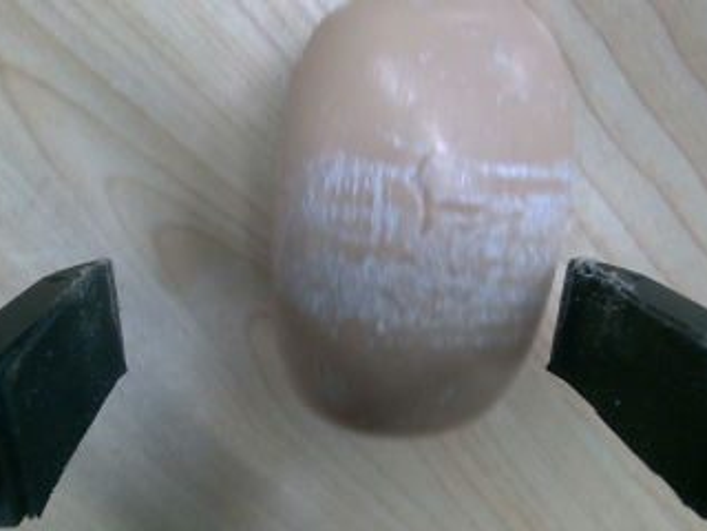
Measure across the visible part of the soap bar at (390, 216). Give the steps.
Real span ≈ 4.6 cm
Edge pixels: (277, 216), (564, 216)
Span in the image = 564 - 277 = 287 px
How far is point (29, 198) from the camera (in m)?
0.106
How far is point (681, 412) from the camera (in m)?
0.065
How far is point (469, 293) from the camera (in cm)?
7.4
